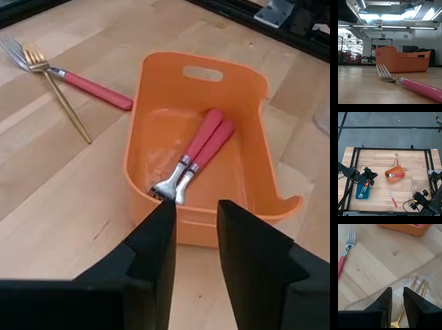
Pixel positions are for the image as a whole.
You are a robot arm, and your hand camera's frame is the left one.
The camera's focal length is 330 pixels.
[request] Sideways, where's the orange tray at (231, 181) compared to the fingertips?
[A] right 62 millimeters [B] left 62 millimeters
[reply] A
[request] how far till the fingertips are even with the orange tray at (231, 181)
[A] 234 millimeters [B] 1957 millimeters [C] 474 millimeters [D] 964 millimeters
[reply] A
